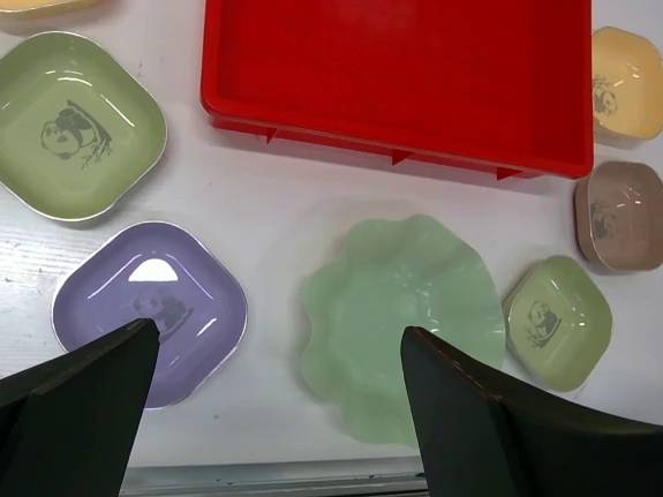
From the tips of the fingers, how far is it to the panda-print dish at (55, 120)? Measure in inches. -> 14.3
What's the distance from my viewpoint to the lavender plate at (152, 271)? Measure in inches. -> 16.5
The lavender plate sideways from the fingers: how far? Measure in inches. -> 5.0 to the left
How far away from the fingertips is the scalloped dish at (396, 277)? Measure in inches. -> 14.6
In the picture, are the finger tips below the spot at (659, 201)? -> yes
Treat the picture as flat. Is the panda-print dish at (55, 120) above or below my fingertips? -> above
